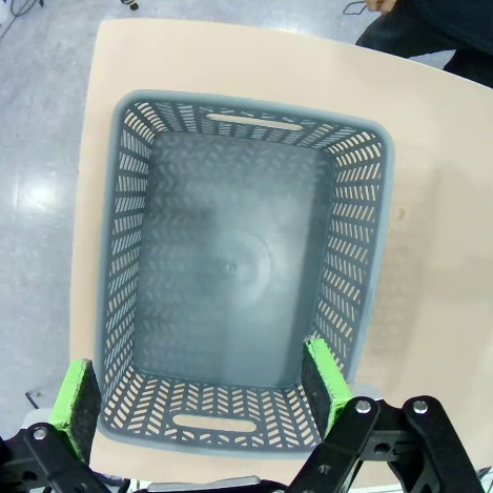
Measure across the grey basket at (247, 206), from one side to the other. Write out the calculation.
Real size ≈ 22.0 cm
Edge pixels: (102, 263), (373, 290)
Apparent size = √((373 − 102)² + (290 − 263)²) = 272 px
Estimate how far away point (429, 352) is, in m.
0.426
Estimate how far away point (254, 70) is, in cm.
38.5
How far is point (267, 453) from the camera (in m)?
0.307
